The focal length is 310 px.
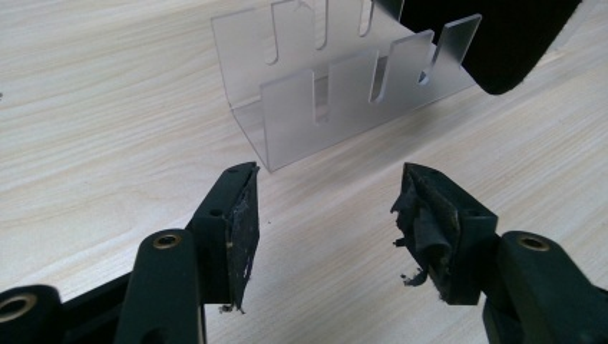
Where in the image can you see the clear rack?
[337,86]

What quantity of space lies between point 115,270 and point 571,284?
184 mm

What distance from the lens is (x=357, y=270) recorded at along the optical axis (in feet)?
0.546

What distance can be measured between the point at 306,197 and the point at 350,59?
83mm

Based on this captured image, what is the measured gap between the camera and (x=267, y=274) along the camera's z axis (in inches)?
6.44

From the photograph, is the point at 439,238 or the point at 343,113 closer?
the point at 439,238

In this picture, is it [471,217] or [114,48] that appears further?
[114,48]

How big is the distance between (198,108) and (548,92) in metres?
0.284

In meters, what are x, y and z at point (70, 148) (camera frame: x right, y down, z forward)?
(-0.157, -0.016, 0.208)

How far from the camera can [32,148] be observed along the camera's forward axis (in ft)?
0.678

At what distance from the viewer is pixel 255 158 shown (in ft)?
0.681

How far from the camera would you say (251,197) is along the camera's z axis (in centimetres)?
9.6

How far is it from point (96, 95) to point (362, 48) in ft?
0.684

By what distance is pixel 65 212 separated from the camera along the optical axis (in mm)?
180

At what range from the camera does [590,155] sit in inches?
8.54

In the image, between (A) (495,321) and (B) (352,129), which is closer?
(A) (495,321)

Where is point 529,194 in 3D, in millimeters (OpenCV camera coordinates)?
(145, 14, 199)

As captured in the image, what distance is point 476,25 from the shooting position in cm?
18.8
